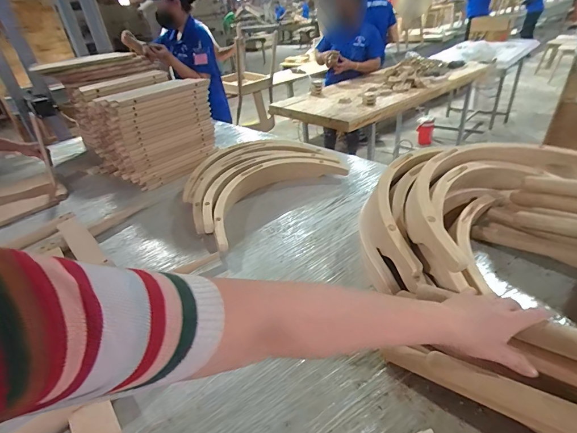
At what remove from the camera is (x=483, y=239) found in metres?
0.774

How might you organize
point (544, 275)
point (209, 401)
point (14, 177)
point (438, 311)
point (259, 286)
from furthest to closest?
point (14, 177)
point (544, 275)
point (209, 401)
point (438, 311)
point (259, 286)

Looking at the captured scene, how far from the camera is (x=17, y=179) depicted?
1274 mm

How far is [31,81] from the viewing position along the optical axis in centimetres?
147.0

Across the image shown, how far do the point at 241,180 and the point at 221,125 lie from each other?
0.809 m

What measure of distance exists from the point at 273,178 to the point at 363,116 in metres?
0.842

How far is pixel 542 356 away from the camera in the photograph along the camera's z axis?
40.0cm

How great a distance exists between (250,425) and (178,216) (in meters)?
0.649

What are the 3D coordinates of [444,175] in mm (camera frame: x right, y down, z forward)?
(343, -90, 718)

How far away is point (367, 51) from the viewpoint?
2384 mm

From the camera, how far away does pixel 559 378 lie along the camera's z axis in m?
0.395

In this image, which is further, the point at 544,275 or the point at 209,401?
the point at 544,275

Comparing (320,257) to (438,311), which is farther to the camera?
(320,257)

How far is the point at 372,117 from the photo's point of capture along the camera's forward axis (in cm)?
174.8

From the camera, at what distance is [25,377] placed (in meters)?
0.172

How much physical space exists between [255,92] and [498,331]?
8.454 feet

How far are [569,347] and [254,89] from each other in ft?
8.537

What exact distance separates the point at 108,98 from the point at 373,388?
1.118 m

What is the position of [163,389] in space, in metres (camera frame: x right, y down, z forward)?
(-0.209, 0.290, 0.549)

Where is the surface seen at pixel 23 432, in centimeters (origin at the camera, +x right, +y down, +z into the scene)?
(-38.6, 31.4, 47.7)

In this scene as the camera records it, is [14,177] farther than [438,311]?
Yes

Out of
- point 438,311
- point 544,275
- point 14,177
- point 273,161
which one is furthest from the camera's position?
point 14,177

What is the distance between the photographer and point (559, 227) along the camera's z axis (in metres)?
0.677
